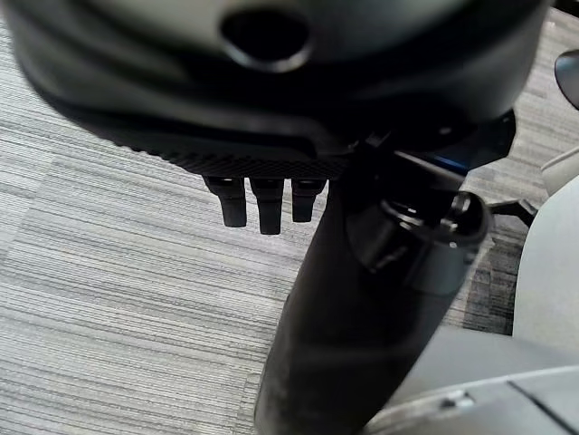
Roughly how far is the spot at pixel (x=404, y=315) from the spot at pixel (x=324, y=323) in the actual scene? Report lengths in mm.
22
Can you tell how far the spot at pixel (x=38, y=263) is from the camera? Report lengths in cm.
49.9
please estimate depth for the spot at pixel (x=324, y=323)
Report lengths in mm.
78
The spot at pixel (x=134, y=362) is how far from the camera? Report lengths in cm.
48.6
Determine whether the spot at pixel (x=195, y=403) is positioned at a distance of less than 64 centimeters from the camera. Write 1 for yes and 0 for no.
1
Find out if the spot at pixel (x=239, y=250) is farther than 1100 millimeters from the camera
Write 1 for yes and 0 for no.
0
